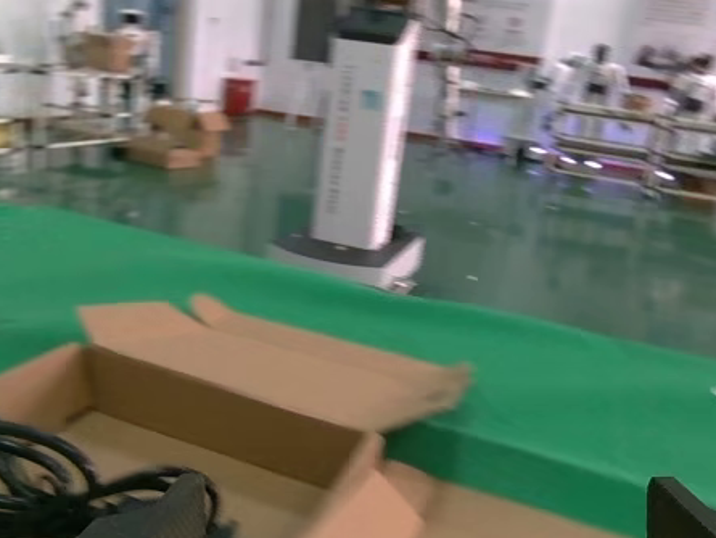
Q: What is the distance between the camera and the point at [634, 147], in meters?
A: 5.75 m
Q: The point at [113, 134] — depth, in meters?
A: 5.22 m
Q: what is distance of the point at [605, 263] to the camera
(Unit: meters)
A: 3.72 m
Q: What's the depth of the point at [604, 293] in this frame, in meters?
A: 3.27 m
Q: Check whether the distance from the camera to the point at [454, 459] is below 0.72 m.
A: yes
Q: Could you estimate how far the point at [277, 229] is from the camera, in meters?
A: 3.73 m
Q: Find the distance between the point at [201, 448] and the camera. (Unit: meters)
A: 0.46 m
Q: Judging from the image, how far is the point at [201, 448] from the point at [277, 229], in meters?
A: 3.31 m
